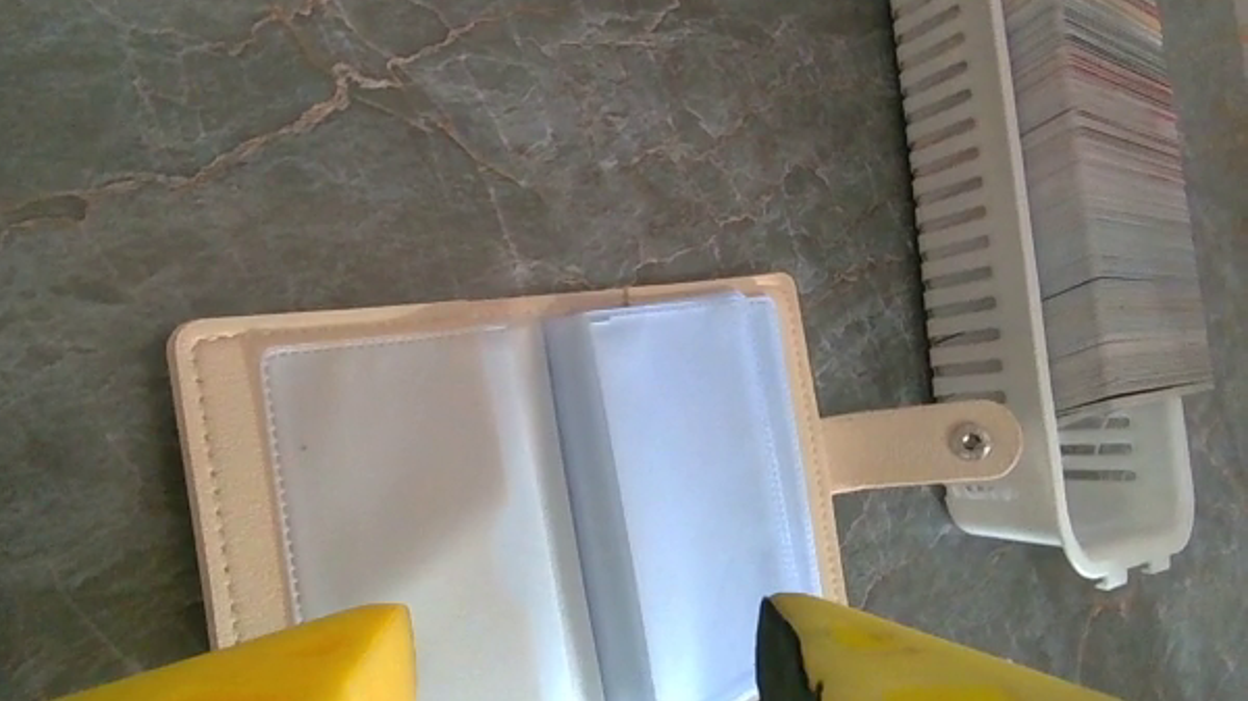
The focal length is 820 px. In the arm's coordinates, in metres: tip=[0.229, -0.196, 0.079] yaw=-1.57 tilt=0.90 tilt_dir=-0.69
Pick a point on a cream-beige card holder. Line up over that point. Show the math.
Cream-beige card holder: pixel (579, 479)
Where the gripper would land: (363, 593)
Gap right in the image ≈ 0.048 m
Gap up in the image ≈ 0.020 m
Image right, in the arm's axes = (cos(yaw), sin(yaw)) = (cos(-1.57), sin(-1.57)) = (0.001, -1.000)
Image up, in the arm's axes = (-sin(yaw), cos(yaw)) = (1.000, 0.001)
Move = gap right * image right + gap up * image up = 0.048 * (0.001, -1.000) + 0.020 * (1.000, 0.001) = (0.020, -0.048) m
Goal = tip + move = (0.229, -0.196) + (0.020, -0.048) = (0.249, -0.244) m
Length of the move = sqrt(0.020^2 + (-0.048)^2) = 0.052 m
Already lined up (within 0.02 m)? 0.052 >= 0.02, so no
